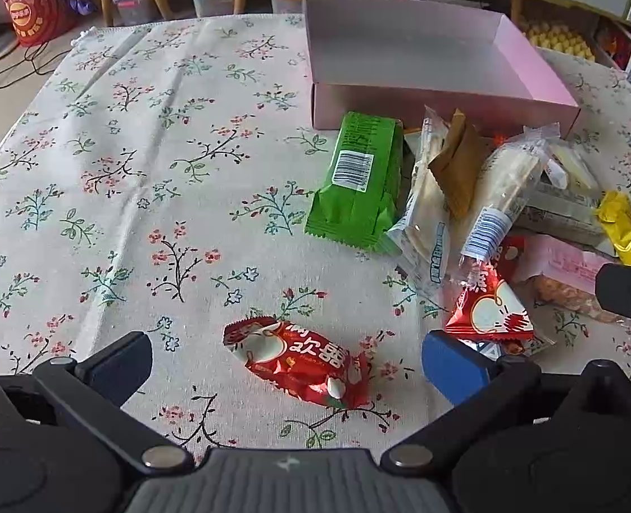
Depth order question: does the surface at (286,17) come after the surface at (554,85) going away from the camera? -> Yes
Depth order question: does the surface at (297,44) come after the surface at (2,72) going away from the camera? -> No
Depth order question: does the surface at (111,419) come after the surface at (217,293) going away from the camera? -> No
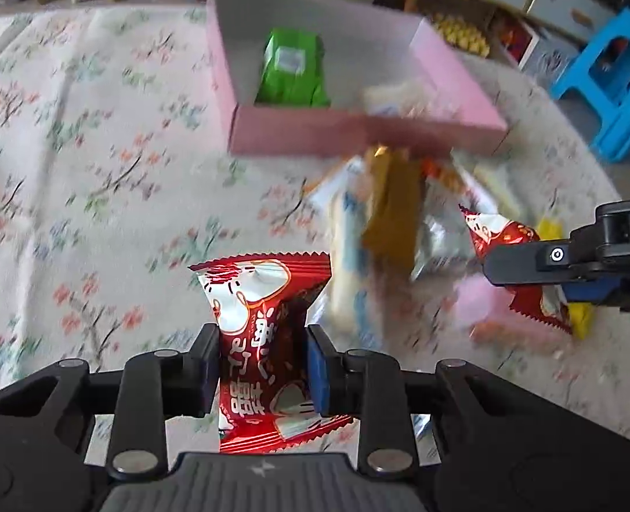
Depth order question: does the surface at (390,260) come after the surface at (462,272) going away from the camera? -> No
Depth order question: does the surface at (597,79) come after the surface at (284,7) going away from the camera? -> Yes
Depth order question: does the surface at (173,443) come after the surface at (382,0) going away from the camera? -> No
